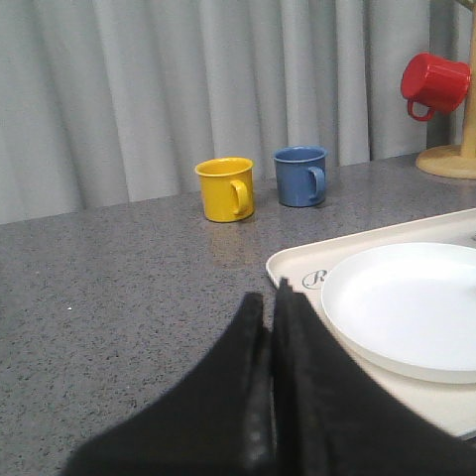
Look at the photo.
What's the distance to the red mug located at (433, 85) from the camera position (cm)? roughly 67.3 centimetres
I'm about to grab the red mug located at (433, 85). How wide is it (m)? roughly 0.097 metres
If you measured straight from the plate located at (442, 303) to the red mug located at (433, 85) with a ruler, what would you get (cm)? roughly 37.0 centimetres
